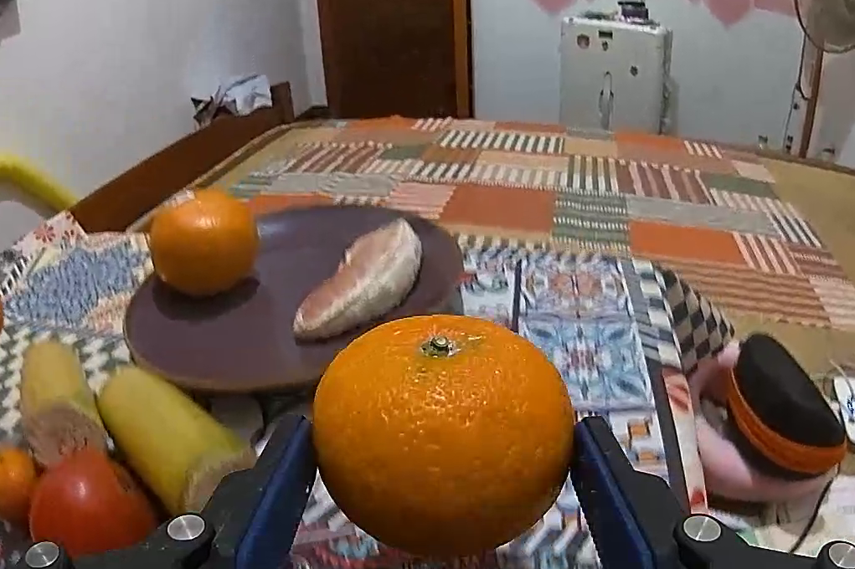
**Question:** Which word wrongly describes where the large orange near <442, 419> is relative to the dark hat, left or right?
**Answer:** right

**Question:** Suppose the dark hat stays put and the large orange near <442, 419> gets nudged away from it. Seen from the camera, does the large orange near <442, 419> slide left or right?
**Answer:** left

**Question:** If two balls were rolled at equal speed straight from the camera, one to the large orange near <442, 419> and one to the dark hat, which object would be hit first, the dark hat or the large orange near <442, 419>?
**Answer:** the large orange

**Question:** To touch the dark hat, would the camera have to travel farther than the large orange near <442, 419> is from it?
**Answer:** yes

